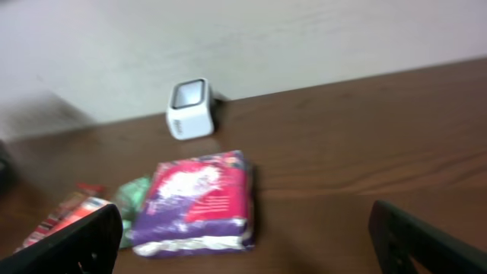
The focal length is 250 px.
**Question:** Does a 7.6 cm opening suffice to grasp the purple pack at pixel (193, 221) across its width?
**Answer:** No

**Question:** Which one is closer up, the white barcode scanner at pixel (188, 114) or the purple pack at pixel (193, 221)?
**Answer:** purple pack

